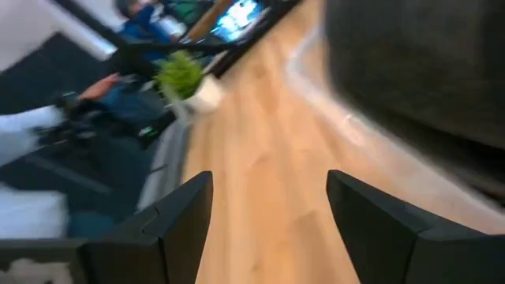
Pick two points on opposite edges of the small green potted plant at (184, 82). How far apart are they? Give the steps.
Physical span ≈ 16.0 cm
Opposite edges: (161, 60), (212, 109)
Apparent span = sqrt((212 - 161)^2 + (109 - 60)^2) = 71 px
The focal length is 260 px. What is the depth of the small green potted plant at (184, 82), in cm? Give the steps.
Distance = focal length * physical span / apparent span = 260 * 16.0 / 71 = 58.6 cm
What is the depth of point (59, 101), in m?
0.69
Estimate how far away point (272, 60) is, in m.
0.57
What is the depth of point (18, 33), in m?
2.93
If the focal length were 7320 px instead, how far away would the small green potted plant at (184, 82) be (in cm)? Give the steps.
Distance = focal length * physical span / apparent span = 7320 * 16.0 / 71 = 1649.6 cm
